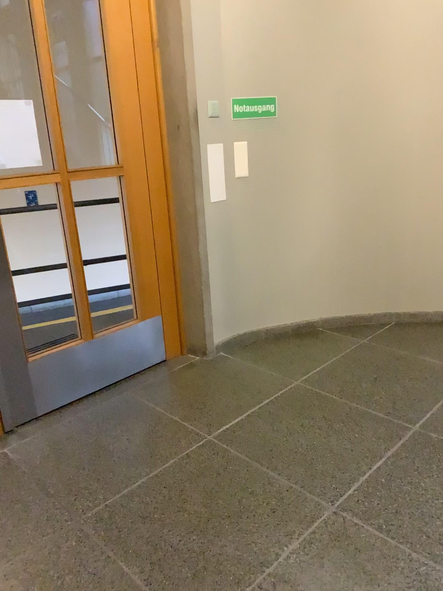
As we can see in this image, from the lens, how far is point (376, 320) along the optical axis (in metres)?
3.49

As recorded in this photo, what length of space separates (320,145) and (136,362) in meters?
1.79

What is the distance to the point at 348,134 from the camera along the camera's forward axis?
3.15 m

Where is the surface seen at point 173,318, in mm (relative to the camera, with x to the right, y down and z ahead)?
(-297, 185, 3070)

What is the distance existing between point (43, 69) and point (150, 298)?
4.44 feet

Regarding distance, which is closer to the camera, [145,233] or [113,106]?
[113,106]

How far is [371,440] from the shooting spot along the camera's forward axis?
220 cm

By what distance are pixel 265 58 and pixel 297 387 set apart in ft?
6.33

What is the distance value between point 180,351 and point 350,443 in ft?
4.22

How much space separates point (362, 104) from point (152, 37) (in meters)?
1.36

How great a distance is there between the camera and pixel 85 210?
3584 mm

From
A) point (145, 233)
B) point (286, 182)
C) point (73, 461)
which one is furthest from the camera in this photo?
point (286, 182)

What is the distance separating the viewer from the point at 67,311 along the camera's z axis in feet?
11.8

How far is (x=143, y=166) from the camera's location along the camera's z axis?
9.14ft

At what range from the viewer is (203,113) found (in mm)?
2836

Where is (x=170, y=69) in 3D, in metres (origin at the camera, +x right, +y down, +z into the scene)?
(-0.27, -1.20, 2.68)

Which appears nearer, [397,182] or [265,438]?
[265,438]

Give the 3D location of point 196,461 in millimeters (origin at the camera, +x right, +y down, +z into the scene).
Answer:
(-106, 751, 2133)

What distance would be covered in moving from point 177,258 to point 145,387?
0.78 meters

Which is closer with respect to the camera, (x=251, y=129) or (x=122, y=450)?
(x=122, y=450)

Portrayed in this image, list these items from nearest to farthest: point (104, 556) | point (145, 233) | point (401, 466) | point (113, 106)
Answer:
1. point (104, 556)
2. point (401, 466)
3. point (113, 106)
4. point (145, 233)

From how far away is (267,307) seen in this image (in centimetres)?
337

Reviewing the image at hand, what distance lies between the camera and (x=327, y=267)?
3.41 metres
